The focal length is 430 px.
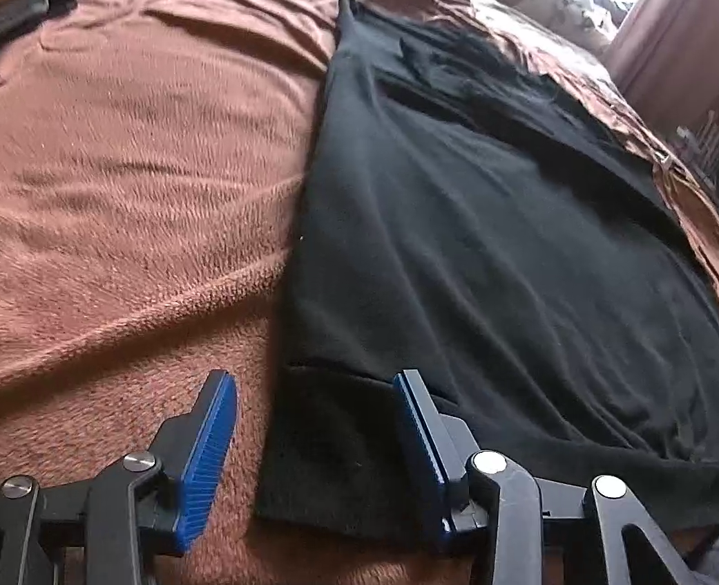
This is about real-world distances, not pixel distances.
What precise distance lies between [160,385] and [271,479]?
4.5cm

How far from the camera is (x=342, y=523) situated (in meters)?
0.114

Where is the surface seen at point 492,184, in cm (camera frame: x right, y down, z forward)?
(9.8, -7.7, 29.4)

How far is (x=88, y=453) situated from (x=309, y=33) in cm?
39.7

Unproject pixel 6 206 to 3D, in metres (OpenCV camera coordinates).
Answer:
(-0.147, -0.035, 0.130)

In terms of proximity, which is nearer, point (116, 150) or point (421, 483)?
point (421, 483)

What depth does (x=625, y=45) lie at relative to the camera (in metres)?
1.282

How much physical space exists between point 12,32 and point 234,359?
0.293 meters

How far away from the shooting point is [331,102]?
0.836 feet

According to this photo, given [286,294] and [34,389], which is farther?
[286,294]

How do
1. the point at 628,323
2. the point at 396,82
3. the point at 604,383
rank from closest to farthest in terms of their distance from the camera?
the point at 604,383, the point at 628,323, the point at 396,82

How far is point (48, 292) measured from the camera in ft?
0.391

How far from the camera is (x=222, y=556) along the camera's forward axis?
0.331ft

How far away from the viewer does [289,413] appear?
0.418 feet

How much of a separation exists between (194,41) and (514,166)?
0.937 feet

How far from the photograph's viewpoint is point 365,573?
0.372 ft

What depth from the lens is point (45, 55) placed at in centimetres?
19.8

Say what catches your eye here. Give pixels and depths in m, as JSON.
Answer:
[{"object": "black garment", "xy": [501, 232], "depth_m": 0.256}, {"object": "bed", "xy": [45, 232], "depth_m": 0.133}]
